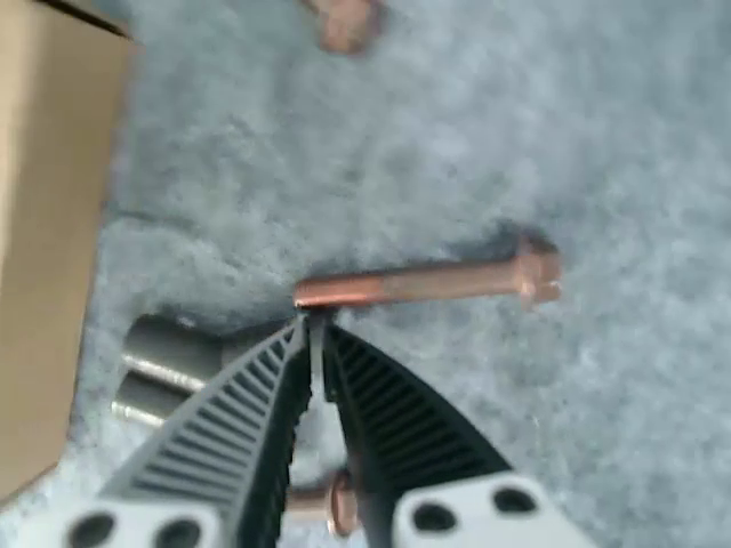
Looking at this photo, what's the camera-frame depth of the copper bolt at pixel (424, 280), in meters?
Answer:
0.141 m or so.
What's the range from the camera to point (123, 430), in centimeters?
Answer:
Maybe 17.8 cm.
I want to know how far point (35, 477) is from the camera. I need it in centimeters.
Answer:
Its depth is about 17.3 cm.
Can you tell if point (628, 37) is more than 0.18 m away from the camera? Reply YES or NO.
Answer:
NO.
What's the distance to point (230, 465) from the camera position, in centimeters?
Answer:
The camera is 8.5 cm from point (230, 465).
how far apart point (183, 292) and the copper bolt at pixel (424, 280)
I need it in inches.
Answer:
Estimated: 2.9 in.
